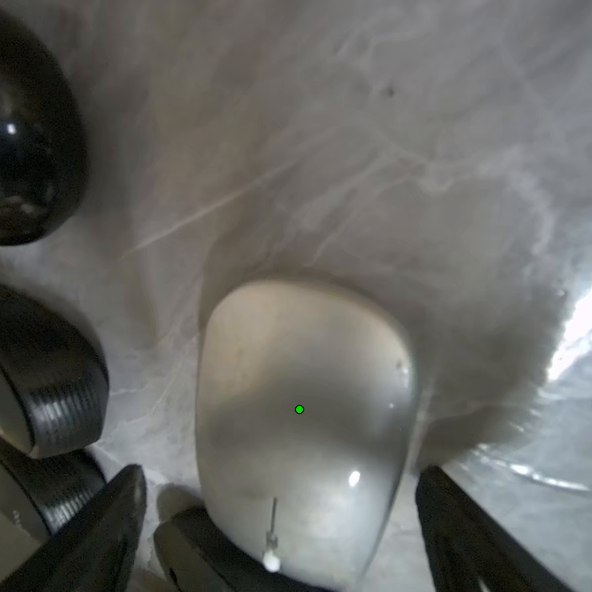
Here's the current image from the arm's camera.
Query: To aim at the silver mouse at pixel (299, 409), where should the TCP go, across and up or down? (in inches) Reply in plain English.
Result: It needs 0.2 inches right and 1.0 inches up.
